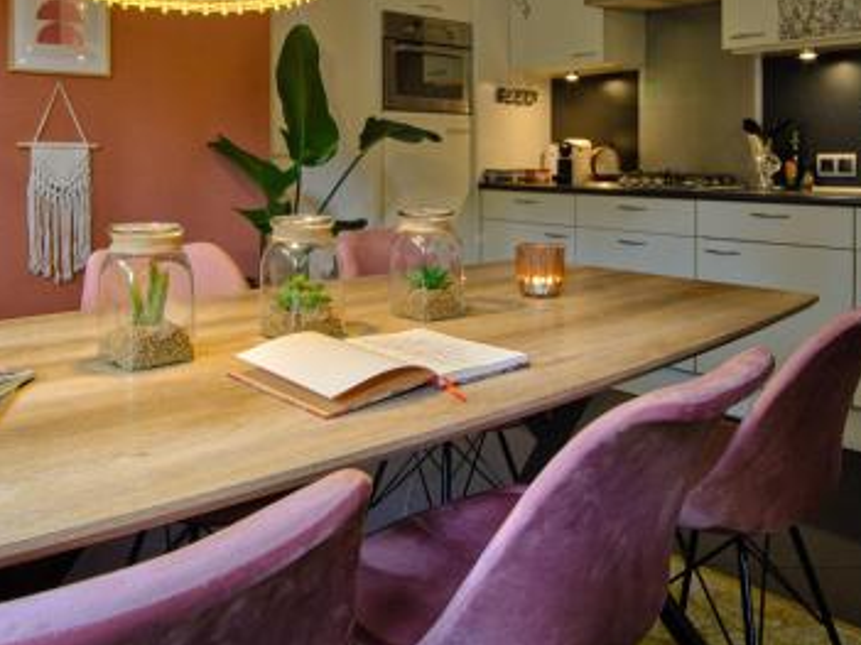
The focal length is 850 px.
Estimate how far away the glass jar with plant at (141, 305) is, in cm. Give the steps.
Edge pixels: (145, 221), (145, 370)
True size ≈ 24.8 cm
Size in the image = 370 - 221 = 149 px
Depth = focal length * true size / size in the image = 850 * 24.8 / 149 = 141.5 cm
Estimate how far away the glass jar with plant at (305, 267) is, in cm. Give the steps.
Edge pixels: (298, 214), (298, 332)
True size ≈ 22.7 cm
Size in the image = 332 - 214 = 118 px
Depth = focal length * true size / size in the image = 850 * 22.7 / 118 = 163.5 cm
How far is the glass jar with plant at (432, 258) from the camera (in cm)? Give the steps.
Edge pixels: (424, 210), (428, 321)
True size ≈ 24.1 cm
Size in the image = sqrt((428 - 424)^2 + (321 - 210)^2) = 111 px
Depth = focal length * true size / size in the image = 850 * 24.1 / 111 = 184.5 cm
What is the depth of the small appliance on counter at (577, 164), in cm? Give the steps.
Edge pixels: (542, 161), (592, 161)
True size ≈ 28.2 cm
Size in the image = 592 - 542 = 50 px
Depth = focal length * true size / size in the image = 850 * 28.2 / 50 = 479.4 cm
